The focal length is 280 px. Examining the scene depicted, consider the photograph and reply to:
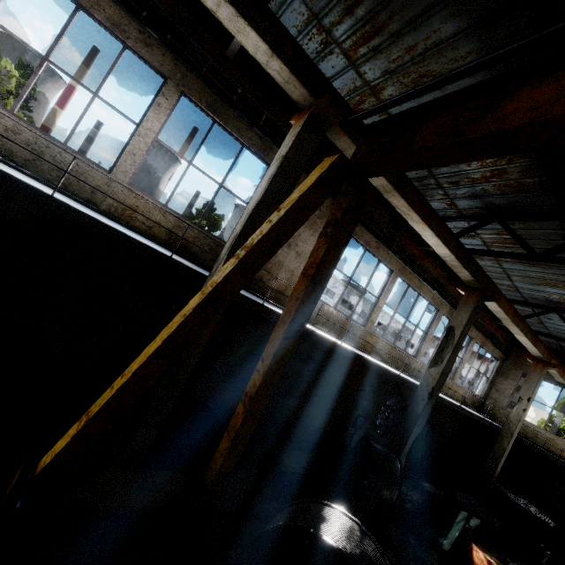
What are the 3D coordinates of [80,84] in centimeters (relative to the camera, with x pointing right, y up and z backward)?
(-423, 416, -593)

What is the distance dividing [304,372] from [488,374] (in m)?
14.7

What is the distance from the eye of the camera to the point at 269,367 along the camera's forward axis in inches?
180

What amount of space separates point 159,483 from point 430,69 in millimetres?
8956

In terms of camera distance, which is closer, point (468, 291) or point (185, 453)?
point (185, 453)

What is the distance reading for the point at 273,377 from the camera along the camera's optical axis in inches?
184

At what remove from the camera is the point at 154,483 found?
15.3 ft

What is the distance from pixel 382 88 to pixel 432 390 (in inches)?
339

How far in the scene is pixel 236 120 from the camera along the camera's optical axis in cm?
747

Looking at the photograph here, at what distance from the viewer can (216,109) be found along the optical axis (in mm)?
7195

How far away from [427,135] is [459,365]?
16.3 m

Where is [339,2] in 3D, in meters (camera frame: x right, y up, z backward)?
(1.04, 5.10, -5.14)

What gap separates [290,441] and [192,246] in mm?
7717

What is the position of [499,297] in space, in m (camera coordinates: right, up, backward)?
(6.93, -0.49, -9.04)

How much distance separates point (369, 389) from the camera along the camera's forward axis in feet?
40.3

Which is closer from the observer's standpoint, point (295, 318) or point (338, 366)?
point (295, 318)

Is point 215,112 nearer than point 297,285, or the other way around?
point 297,285

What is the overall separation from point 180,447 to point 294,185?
5657mm

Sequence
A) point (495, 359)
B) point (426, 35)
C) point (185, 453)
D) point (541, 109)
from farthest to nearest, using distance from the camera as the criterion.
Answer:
point (495, 359) > point (185, 453) > point (426, 35) > point (541, 109)

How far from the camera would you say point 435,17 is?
464 cm

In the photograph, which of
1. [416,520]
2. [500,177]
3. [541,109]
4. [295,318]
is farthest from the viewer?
[416,520]

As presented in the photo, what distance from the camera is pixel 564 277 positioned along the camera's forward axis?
9586 millimetres

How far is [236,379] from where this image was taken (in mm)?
9031
